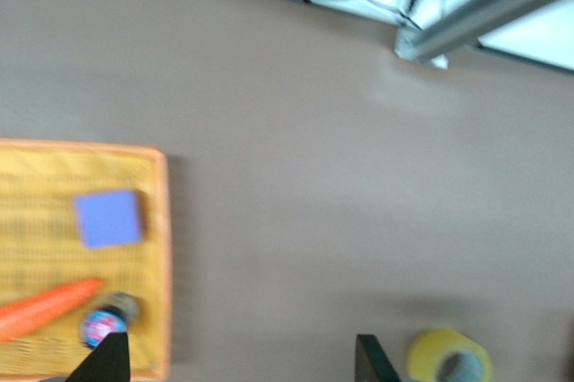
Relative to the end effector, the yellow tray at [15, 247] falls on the left.
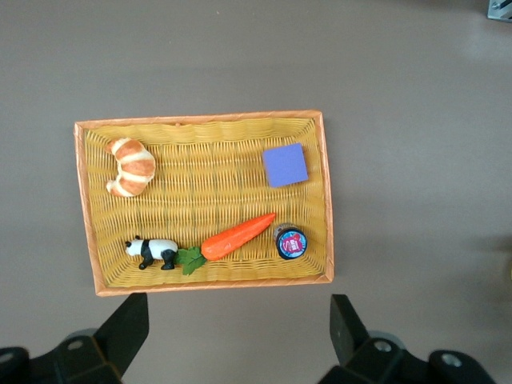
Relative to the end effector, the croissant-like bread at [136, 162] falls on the left.
